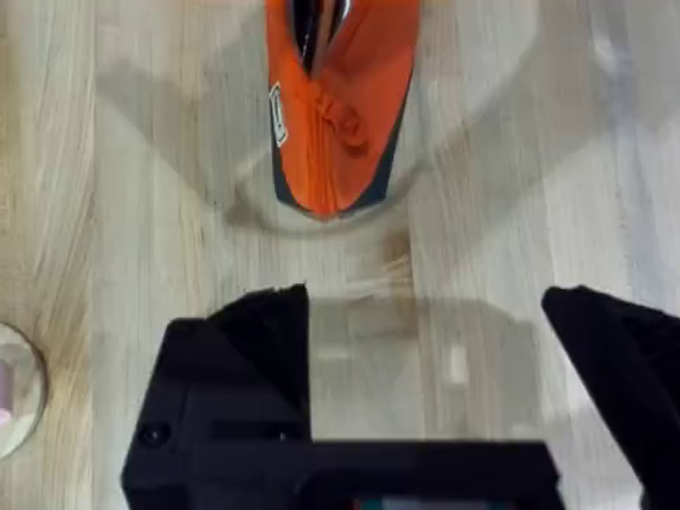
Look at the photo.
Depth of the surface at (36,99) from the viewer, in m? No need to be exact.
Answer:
0.39 m
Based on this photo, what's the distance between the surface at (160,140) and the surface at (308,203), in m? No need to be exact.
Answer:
0.14 m
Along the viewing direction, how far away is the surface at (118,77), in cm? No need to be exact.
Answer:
39 cm
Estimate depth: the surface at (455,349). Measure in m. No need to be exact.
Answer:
0.35 m
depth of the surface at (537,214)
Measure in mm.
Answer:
356 mm
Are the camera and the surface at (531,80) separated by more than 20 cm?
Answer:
yep
